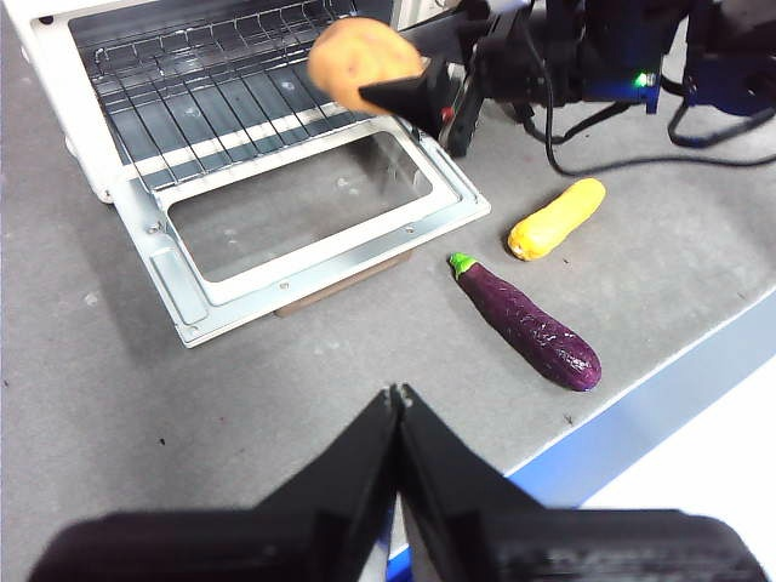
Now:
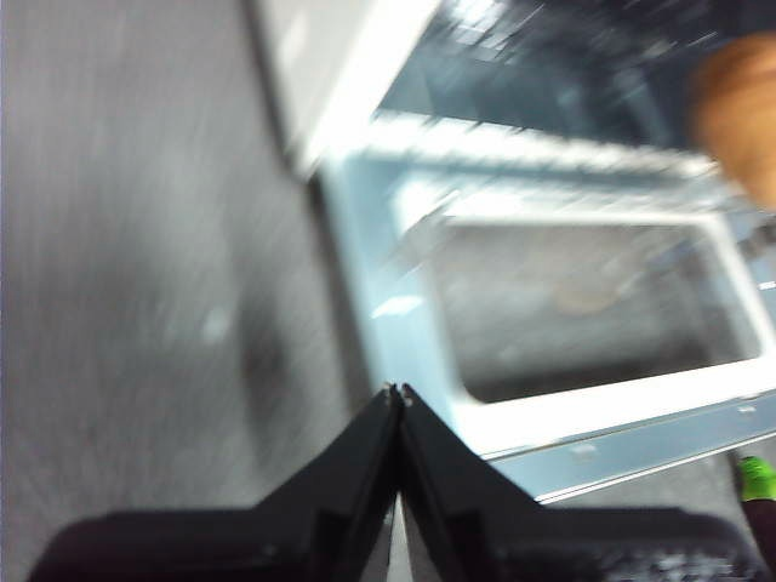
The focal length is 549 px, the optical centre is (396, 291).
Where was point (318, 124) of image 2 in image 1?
[91, 179]
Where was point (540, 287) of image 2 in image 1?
[292, 210]
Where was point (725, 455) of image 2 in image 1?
[446, 261]
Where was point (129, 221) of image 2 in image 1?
[31, 266]
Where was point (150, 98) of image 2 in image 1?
[25, 202]
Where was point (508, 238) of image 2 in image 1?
[265, 190]
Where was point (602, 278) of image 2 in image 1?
[339, 188]
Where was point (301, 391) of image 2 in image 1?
[144, 313]
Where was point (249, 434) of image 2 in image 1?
[120, 340]
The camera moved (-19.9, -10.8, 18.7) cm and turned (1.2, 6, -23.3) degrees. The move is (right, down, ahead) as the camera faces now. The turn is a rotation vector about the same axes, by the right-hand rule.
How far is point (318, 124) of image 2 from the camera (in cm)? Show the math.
In image 1: (91, 179)
Lens distortion: small
With the camera's turn undone = (91, 179) rotated by (-1.2, -6, 23.3) degrees = (88, 55)
Disparity in x = 88 − 318 = -230 px
Pixels from centre = 88 − 396 = -308 px
Depth = (focal length × move right − pixels from centre × move ahead) / disparity = (549 × (-19.9) − (-308) × 18.7) / (-230) = (-10925.1 − (-5759.6)) / (-230) = -5165.5 / (-230) = 22.5 cm
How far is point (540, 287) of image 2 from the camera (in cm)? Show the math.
In image 1: (292, 210)
Lens distortion: small
With the camera's turn undone = (292, 210) rotated by (-1.2, -6, 23.3) degrees = (273, 173)
Disparity in x = 273 − 540 = -267 px
Pixels from centre = 273 − 396 = -123 px
Depth = (focal length × move right − pixels from centre × move ahead) / disparity = (549 × (-19.9) − (-123) × 18.7) / (-267) = (-10925.1 − (-2300.1)) / (-267) = -8625 / (-267) = 32.3 cm
